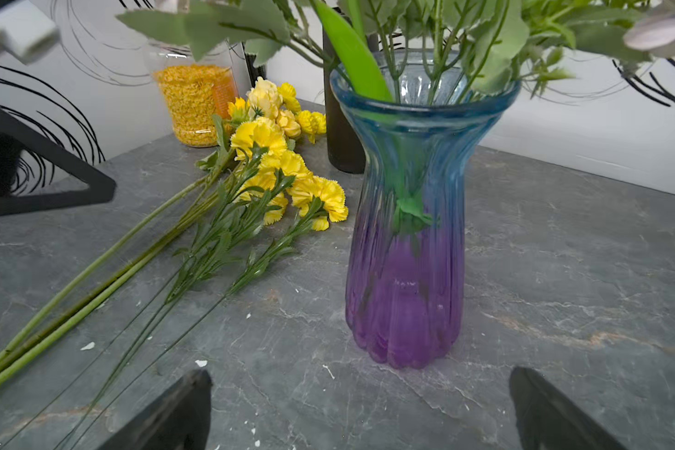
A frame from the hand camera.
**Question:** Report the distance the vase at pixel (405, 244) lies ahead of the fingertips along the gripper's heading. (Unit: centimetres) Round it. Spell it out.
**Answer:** Eleven centimetres.

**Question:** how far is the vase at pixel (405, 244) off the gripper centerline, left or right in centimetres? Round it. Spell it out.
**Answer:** Right: three centimetres.

